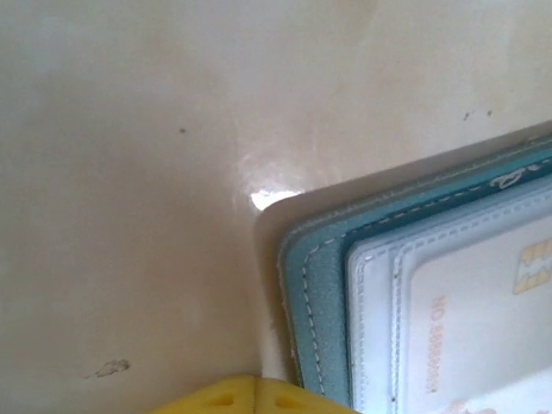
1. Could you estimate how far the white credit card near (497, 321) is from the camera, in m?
0.093m
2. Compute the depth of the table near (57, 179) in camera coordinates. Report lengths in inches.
2.4in
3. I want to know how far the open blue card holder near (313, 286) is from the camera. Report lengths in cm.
7.6cm
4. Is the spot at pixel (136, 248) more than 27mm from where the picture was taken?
yes
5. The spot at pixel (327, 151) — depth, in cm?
7.3cm
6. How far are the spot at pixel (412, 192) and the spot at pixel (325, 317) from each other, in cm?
2.6cm
